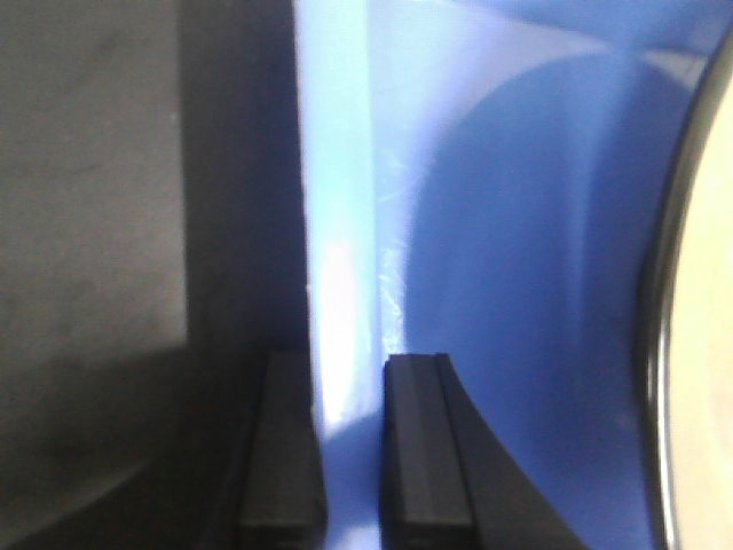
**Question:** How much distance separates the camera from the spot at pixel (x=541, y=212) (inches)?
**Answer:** 6.5

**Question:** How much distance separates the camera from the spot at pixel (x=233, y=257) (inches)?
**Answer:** 5.1

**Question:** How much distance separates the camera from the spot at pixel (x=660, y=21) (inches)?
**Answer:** 6.6

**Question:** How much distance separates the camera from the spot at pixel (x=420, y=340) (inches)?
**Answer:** 6.0

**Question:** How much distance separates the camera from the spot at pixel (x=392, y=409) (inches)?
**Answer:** 3.6

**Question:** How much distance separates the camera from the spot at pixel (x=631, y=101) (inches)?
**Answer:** 6.9

